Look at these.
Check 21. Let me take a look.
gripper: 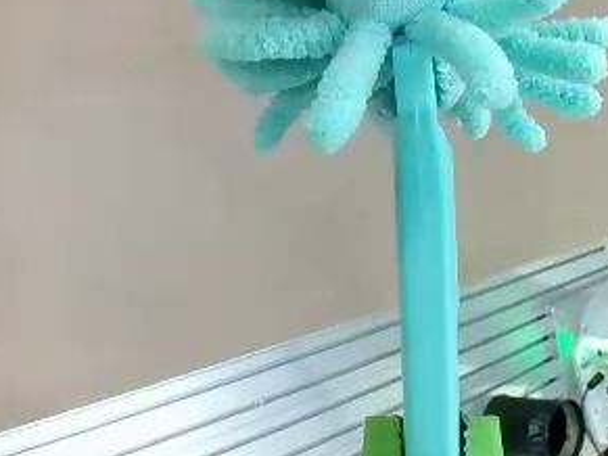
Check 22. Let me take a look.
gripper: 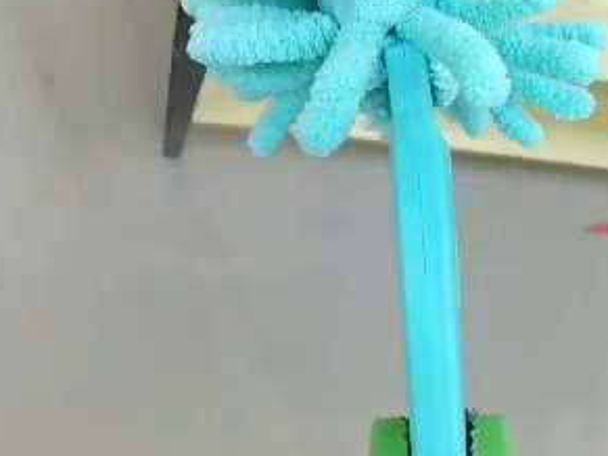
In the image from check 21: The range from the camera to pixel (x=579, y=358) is 98.3 centimetres.
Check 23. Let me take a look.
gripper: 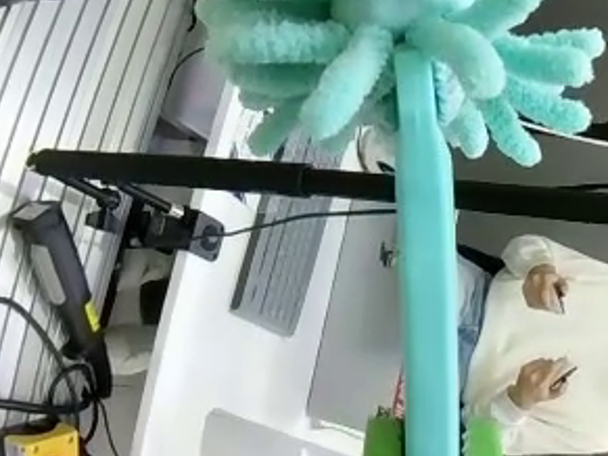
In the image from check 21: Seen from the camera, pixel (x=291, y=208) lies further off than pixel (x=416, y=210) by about 44.9 centimetres.
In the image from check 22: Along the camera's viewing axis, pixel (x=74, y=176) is 51.8 centimetres out.
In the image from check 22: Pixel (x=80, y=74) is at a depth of 51.7 centimetres.
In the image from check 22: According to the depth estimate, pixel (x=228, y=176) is 53.8 centimetres from the camera.
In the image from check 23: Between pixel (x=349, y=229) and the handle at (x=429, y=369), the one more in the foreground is the handle at (x=429, y=369).
